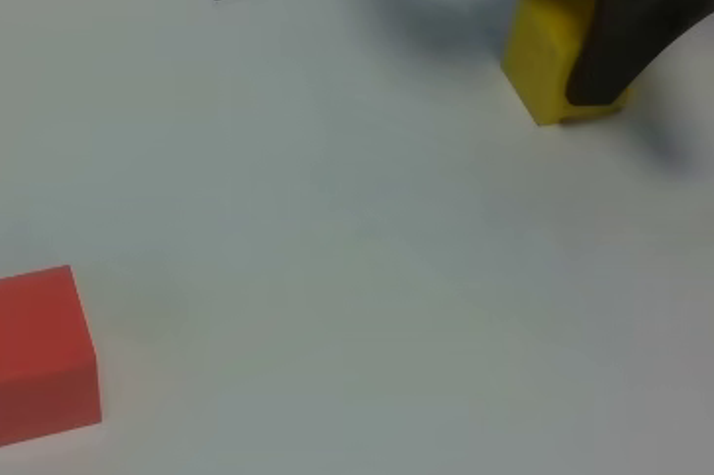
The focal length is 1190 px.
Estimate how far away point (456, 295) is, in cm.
44.9
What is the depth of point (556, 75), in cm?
48.5
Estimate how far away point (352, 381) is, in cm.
42.4
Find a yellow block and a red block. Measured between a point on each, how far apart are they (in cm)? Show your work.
Yellow block: pixel (552, 16), depth ≈ 47.8 cm
Red block: pixel (24, 324), depth ≈ 38.6 cm
Gap across the image ≈ 22.9 cm
Depth gap = 47.8 - 38.6 = 9.2 cm
Distance = √(gap across the image² + depth gap²) = √(22.9² + 9.2²) = 24.7 cm
